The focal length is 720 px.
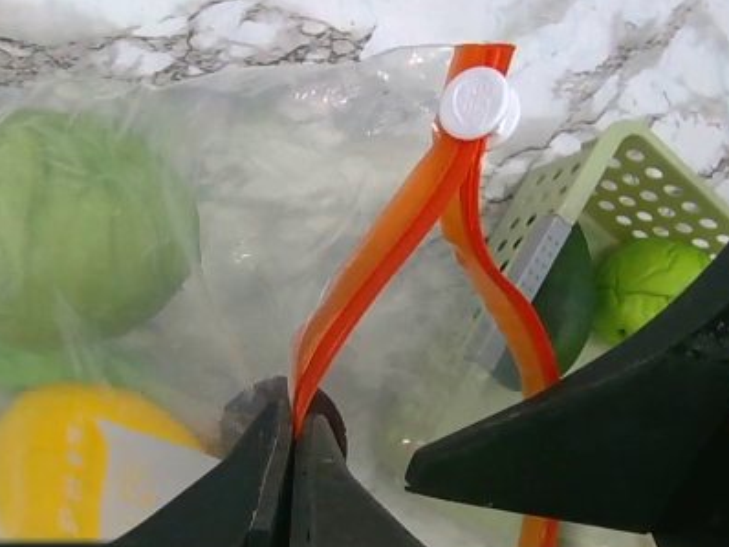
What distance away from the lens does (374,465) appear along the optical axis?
38.5 centimetres

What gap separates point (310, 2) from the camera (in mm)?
388

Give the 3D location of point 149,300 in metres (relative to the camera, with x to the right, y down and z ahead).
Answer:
(-0.098, 0.013, 0.322)

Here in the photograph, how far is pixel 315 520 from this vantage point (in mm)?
84

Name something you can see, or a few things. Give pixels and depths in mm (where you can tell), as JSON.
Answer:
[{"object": "zip-top bag", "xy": [244, 150], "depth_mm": 368}, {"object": "mesh basket", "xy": [629, 187]}]

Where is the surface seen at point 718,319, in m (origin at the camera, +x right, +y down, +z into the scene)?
(0.089, 0.012, 0.184)

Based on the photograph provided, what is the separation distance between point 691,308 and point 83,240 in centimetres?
23.0

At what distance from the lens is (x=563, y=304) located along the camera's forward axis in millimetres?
373

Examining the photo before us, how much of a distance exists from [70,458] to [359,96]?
0.776ft

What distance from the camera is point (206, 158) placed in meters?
0.360

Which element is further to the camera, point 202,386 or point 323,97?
point 323,97

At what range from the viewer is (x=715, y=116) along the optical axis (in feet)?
1.618

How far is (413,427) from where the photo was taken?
38.8cm

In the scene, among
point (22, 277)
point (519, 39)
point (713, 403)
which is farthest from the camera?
point (519, 39)

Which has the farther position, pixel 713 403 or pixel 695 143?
pixel 695 143

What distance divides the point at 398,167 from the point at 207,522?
12.88 inches

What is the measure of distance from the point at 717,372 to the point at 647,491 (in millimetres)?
41

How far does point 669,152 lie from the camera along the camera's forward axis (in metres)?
0.366
